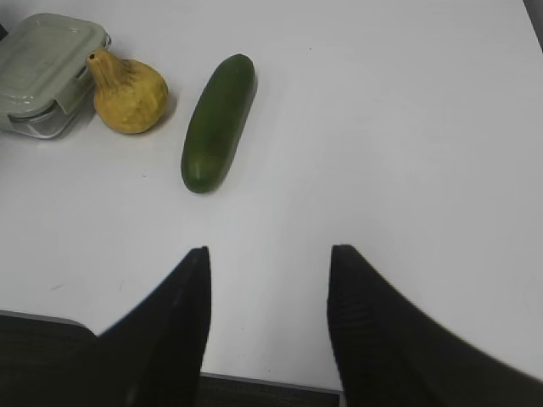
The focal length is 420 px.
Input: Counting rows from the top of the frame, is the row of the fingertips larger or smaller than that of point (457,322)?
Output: The row number is smaller for the fingertips.
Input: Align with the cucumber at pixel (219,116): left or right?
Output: Left!
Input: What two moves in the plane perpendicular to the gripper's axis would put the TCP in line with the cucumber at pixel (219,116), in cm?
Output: Go 4.3 cm left and 2.9 cm down.
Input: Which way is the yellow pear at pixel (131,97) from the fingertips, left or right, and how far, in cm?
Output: Something like 12.4 cm left.
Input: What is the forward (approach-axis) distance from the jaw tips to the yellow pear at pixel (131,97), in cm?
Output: Roughly 29.6 cm ahead of the tips.
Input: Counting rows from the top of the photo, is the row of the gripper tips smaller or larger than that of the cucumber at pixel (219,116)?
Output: The row number is larger for the gripper tips.
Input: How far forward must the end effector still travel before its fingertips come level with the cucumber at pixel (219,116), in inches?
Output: About 11.5 in, forward only.
